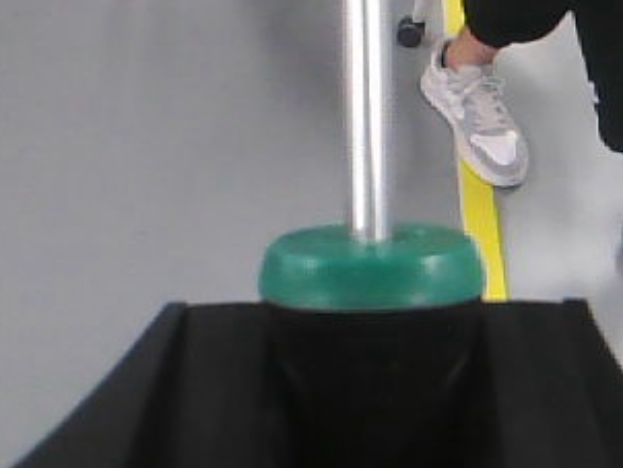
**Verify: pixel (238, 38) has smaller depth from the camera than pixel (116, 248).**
No

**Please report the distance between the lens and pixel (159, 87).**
1.75 m

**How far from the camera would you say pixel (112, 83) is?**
1.75 m

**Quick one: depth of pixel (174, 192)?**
1.59 m

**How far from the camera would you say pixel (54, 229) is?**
1.54 m

